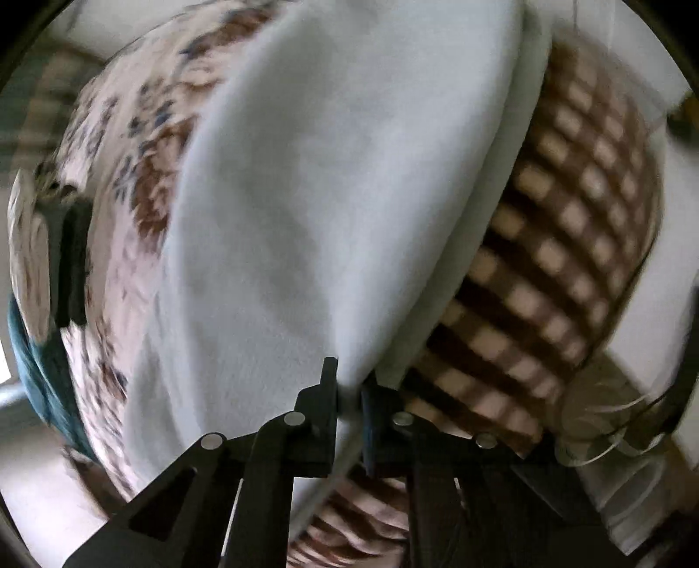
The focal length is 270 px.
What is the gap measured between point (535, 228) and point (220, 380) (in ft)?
0.66

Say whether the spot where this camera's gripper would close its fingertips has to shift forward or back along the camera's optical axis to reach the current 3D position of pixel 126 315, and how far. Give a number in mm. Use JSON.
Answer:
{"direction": "forward", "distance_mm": 116}

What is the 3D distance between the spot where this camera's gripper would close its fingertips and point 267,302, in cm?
5.6

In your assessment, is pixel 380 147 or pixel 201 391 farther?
pixel 201 391

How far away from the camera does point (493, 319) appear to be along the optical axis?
114 mm

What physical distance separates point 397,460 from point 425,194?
0.10 m

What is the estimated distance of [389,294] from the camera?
0.11 m

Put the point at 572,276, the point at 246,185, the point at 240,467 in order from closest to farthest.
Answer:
the point at 240,467, the point at 572,276, the point at 246,185

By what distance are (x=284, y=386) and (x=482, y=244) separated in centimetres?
12.3

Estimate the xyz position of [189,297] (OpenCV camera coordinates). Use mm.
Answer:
(-107, 0, 160)

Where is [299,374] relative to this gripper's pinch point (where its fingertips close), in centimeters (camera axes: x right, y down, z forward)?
(-2.6, 0.4, 0.4)

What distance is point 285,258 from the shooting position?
133 mm

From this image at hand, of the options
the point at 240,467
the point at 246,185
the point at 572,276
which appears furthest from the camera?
the point at 246,185

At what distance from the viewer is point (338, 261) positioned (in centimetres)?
12.1

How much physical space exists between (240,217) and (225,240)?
0.058 ft

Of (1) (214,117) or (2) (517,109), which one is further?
(1) (214,117)

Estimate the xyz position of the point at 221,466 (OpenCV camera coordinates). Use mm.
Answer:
(-37, 50, 60)

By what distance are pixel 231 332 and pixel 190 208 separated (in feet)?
0.29

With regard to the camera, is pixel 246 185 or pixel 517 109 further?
pixel 246 185

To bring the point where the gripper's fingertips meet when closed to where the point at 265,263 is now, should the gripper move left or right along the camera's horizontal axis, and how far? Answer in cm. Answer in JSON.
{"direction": "left", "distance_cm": 4.4}

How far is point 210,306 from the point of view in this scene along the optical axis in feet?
0.51

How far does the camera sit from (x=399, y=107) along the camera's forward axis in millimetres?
99

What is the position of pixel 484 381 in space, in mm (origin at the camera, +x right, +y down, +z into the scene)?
(71, 43, 118)

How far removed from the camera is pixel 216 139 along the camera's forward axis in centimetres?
13.3

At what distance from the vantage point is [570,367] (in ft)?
0.33

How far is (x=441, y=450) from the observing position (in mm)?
63

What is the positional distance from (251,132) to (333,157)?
58 millimetres
